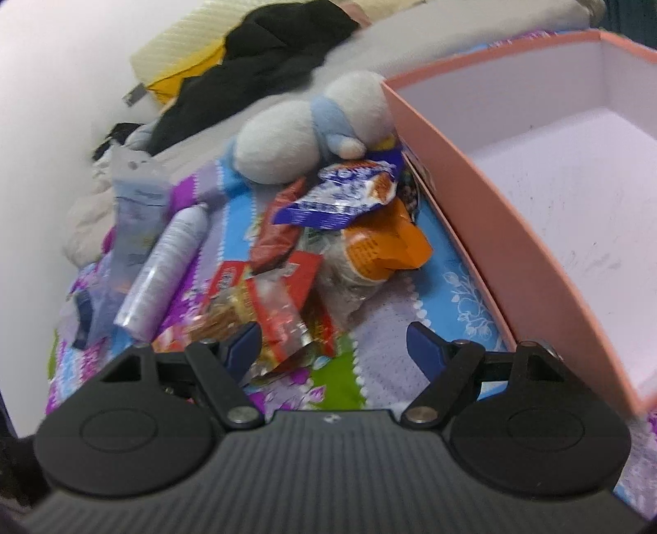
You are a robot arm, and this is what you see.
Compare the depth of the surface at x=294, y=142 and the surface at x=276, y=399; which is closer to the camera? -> The surface at x=276, y=399.
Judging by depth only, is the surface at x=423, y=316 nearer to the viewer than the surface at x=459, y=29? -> Yes.
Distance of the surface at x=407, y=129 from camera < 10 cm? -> No.
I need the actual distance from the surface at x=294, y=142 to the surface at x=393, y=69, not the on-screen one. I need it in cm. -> 24.6 cm.
